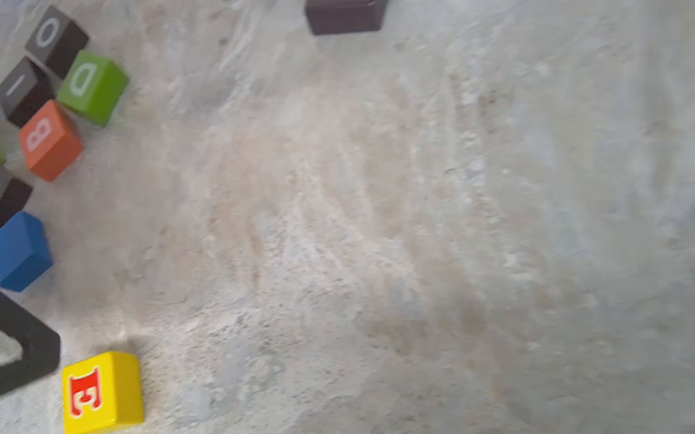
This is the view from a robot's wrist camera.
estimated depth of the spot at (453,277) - 16.8 cm
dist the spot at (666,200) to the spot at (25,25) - 35.6 cm
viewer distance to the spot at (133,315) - 19.2 cm
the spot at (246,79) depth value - 21.9 cm
